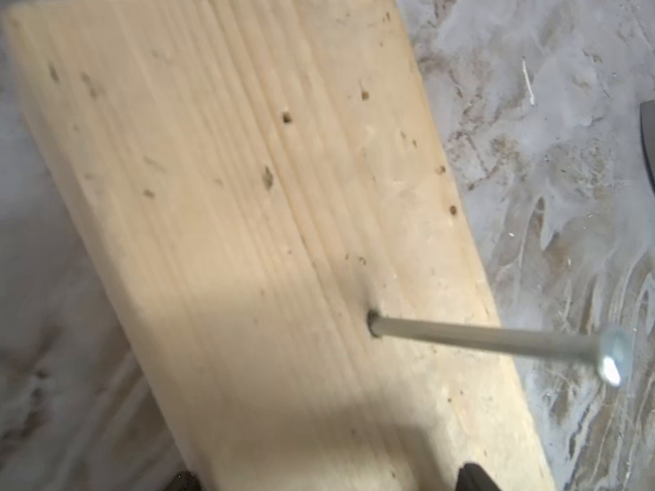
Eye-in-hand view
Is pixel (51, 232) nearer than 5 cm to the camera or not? no
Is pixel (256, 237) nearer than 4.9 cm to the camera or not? no
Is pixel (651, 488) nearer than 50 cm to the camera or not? yes
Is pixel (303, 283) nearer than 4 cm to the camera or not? no
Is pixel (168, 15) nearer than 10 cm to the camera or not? yes
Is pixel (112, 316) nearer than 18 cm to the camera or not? yes
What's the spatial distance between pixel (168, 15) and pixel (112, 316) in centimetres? 6.4 cm
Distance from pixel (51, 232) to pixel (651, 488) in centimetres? 28.4 cm
